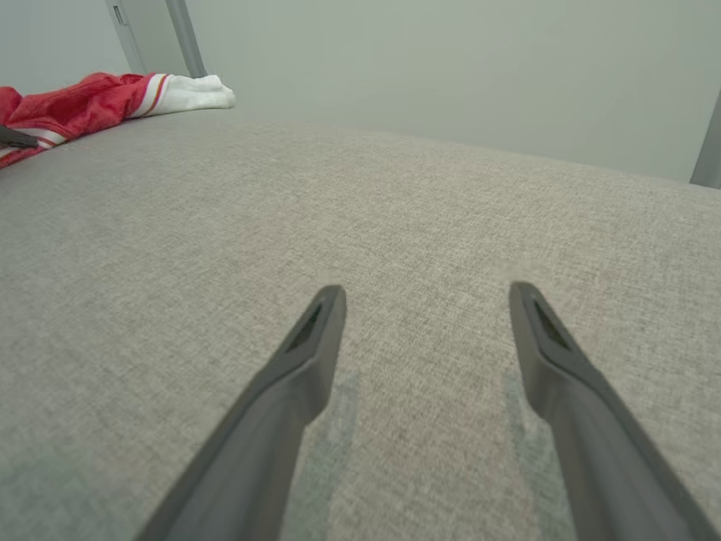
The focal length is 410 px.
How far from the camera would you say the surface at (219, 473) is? ~6.5cm.
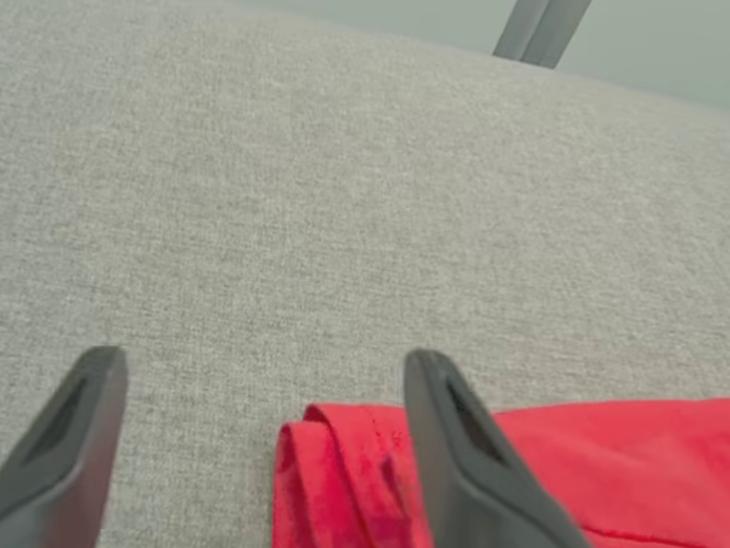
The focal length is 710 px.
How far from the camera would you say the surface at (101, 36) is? ~31.3cm.
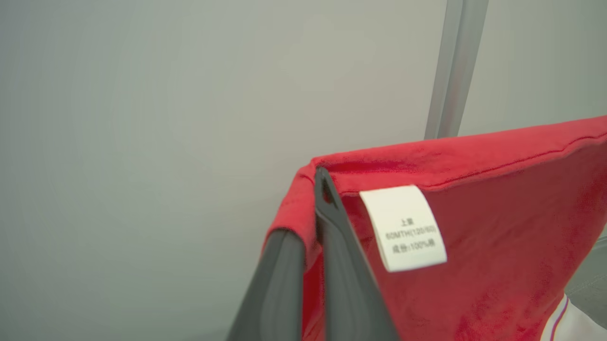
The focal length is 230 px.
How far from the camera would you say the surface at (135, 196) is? ~33.6cm.
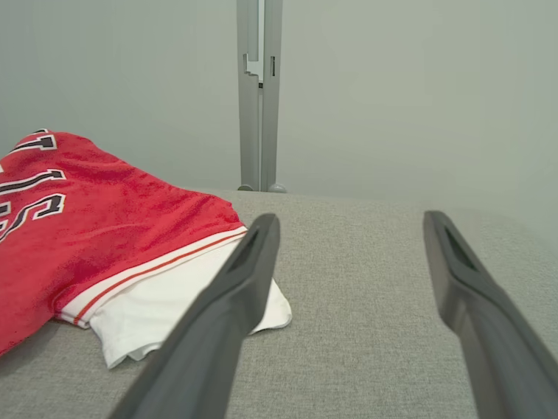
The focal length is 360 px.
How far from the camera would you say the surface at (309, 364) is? ~25.1cm.
